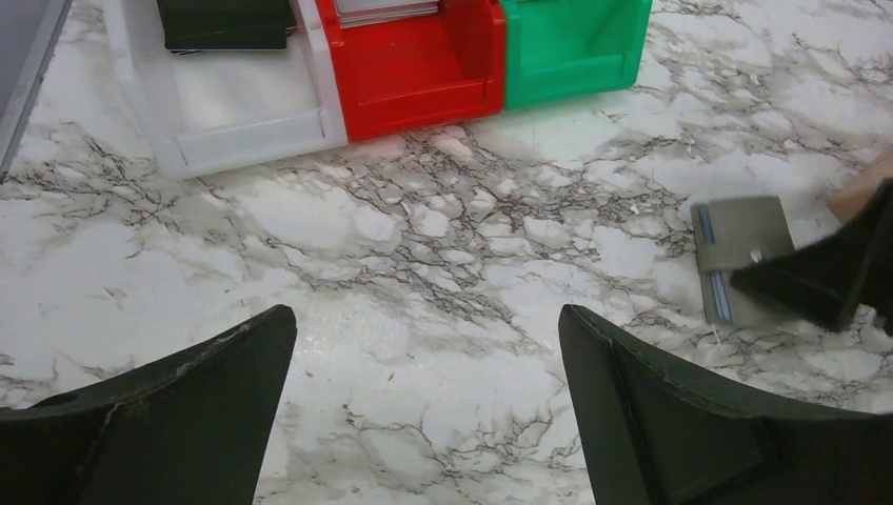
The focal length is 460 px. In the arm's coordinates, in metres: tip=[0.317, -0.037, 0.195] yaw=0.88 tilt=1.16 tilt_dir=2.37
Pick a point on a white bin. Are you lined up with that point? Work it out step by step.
White bin: at (234, 109)
Where the gripper would land, going straight down: (394, 356)
Offset right in the picture: about -0.126 m
Offset up in the picture: about 0.182 m
Picture right, in the arm's axes = (cos(yaw), sin(yaw)) = (cos(0.88), sin(0.88)) = (0.637, 0.771)
Picture up, in the arm's axes = (-sin(yaw), cos(yaw)) = (-0.771, 0.637)
Move = offset right * picture right + offset up * picture up = -0.126 * (0.637, 0.771) + 0.182 * (-0.771, 0.637) = (-0.221, 0.019) m
New position = tip + move = (0.317, -0.037) + (-0.221, 0.019) = (0.096, -0.018) m
Distance to move = sqrt((-0.221)^2 + 0.019^2) = 0.222 m
Lined up (within 0.02 m)? 0.222 >= 0.02, so no
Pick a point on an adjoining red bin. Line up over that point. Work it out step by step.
Adjoining red bin: at (419, 65)
Where the gripper would land, going straight down: (394, 356)
Offset right in the picture: about 0.014 m
Offset up in the picture: about 0.236 m
Picture right, in the arm's axes = (cos(yaw), sin(yaw)) = (cos(0.88), sin(0.88)) = (0.637, 0.771)
Picture up, in the arm's axes = (-sin(yaw), cos(yaw)) = (-0.771, 0.637)
Move = offset right * picture right + offset up * picture up = 0.014 * (0.637, 0.771) + 0.236 * (-0.771, 0.637) = (-0.173, 0.161) m
New position = tip + move = (0.317, -0.037) + (-0.173, 0.161) = (0.144, 0.124) m
Distance to move = sqrt((-0.173)^2 + 0.161^2) = 0.236 m
Lined up to begin with (within 0.02 m)? 0.236 >= 0.02, so no
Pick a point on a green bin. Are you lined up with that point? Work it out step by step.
Green bin: at (575, 37)
Where the gripper would land, going straight down: (394, 356)
Offset right in the picture: about 0.154 m
Offset up in the picture: about 0.282 m
Picture right, in the arm's axes = (cos(yaw), sin(yaw)) = (cos(0.88), sin(0.88)) = (0.637, 0.771)
Picture up, in the arm's axes = (-sin(yaw), cos(yaw)) = (-0.771, 0.637)
Move = offset right * picture right + offset up * picture up = 0.154 * (0.637, 0.771) + 0.282 * (-0.771, 0.637) = (-0.119, 0.298) m
New position = tip + move = (0.317, -0.037) + (-0.119, 0.298) = (0.198, 0.261) m
Distance to move = sqrt((-0.119)^2 + 0.298^2) = 0.321 m
Lined up (within 0.02 m)? 0.321 >= 0.02, so no
